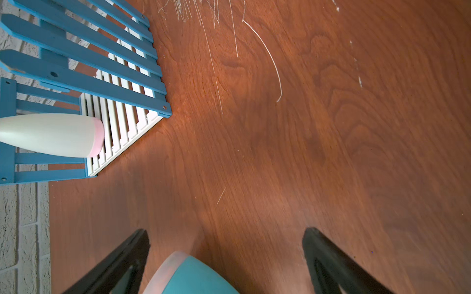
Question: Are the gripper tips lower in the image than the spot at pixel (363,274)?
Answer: No.

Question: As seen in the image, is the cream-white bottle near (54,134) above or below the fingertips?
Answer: The cream-white bottle near (54,134) appears above the fingertips in the image.

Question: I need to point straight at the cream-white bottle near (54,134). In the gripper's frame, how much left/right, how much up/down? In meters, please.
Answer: Shift 0.324 meters to the left and 0.034 meters down.

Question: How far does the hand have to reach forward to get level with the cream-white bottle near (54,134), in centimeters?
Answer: Looks like 21.8 centimeters.

